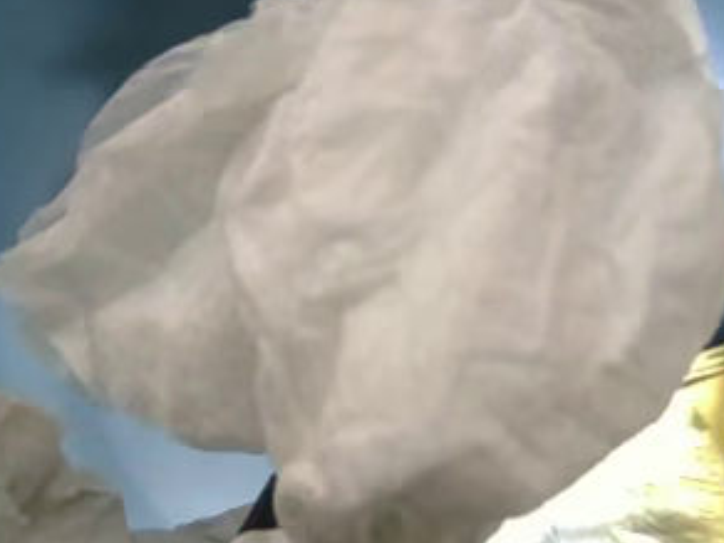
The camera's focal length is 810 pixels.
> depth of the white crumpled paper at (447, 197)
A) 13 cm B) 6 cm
B)
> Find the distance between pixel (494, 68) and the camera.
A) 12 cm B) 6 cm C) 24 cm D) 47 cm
B)
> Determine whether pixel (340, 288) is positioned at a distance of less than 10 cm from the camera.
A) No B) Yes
B)
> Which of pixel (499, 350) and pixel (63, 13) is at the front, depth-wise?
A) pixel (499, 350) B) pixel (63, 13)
A)
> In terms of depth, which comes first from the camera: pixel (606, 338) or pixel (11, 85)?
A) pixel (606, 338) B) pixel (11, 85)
A)
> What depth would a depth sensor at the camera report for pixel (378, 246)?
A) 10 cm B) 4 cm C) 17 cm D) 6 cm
D)
